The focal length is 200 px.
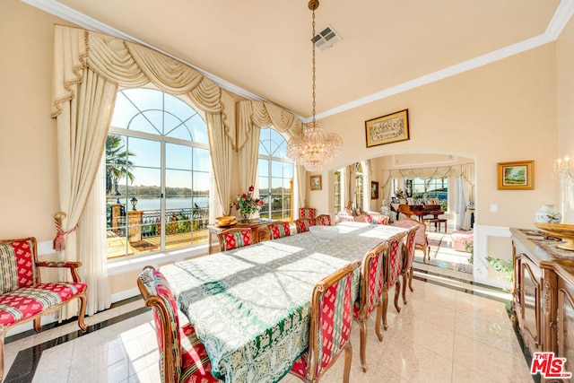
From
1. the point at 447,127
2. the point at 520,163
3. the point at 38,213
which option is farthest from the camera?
the point at 447,127

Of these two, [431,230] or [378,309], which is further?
[431,230]

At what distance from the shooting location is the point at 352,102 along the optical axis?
4371 mm

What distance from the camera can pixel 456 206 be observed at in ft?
24.1

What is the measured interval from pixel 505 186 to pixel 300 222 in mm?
2937

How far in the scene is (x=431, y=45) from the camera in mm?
2689

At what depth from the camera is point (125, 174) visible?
2.71 metres

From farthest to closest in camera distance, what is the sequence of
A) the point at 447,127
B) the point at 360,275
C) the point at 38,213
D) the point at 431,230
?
the point at 431,230
the point at 447,127
the point at 38,213
the point at 360,275

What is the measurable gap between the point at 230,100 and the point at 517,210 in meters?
4.68

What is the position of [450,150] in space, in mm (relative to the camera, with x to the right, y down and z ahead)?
(2694, -679, 3250)

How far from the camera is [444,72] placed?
3240mm

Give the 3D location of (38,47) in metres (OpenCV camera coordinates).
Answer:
(-2.64, -1.53, 2.10)

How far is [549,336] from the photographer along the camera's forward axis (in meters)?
1.24

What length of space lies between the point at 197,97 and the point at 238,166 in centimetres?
130

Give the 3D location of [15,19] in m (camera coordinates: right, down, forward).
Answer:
(-2.73, -1.74, 1.99)

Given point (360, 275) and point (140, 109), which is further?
point (140, 109)

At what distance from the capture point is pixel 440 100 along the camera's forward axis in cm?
332

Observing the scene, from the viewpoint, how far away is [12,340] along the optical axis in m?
1.86

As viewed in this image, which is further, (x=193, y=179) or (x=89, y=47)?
(x=193, y=179)

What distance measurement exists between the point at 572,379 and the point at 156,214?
13.2 feet

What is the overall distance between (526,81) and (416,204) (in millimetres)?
6139

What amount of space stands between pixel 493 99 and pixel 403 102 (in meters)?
1.22

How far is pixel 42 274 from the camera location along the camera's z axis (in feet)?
6.95
